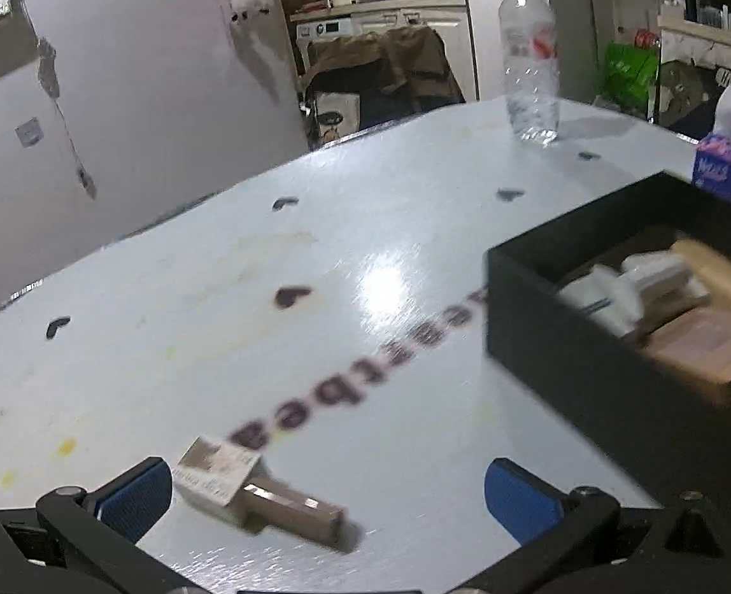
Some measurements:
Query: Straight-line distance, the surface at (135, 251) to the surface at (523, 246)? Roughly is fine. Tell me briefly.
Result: Around 0.39 m.
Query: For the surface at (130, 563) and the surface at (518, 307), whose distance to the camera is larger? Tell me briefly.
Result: The surface at (518, 307) is the farther one.
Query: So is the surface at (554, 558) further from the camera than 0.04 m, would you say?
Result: Yep.
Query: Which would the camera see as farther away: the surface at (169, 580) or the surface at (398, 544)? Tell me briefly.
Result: Farther: the surface at (398, 544)
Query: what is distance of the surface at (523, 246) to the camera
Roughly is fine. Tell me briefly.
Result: Maybe 0.24 m.
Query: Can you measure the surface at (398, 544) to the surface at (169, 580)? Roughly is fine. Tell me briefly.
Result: My estimate is 0.15 m.
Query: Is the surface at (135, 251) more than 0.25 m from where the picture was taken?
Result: Yep.
